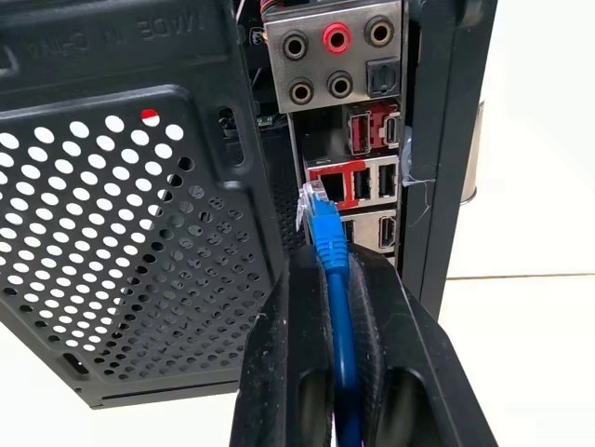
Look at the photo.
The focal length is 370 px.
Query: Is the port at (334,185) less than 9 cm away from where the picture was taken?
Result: no
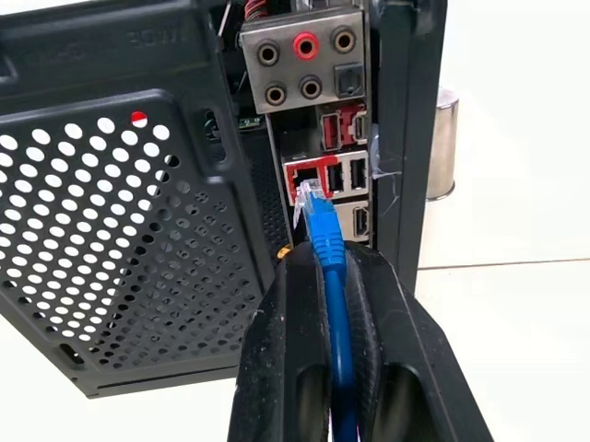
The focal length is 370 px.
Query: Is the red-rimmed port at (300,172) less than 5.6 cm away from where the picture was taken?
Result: no
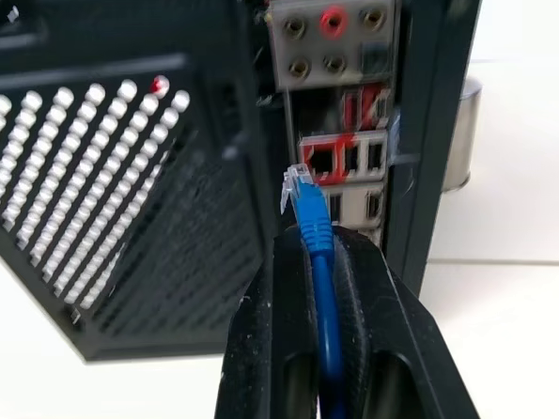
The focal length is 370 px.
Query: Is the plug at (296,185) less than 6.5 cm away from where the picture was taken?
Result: no
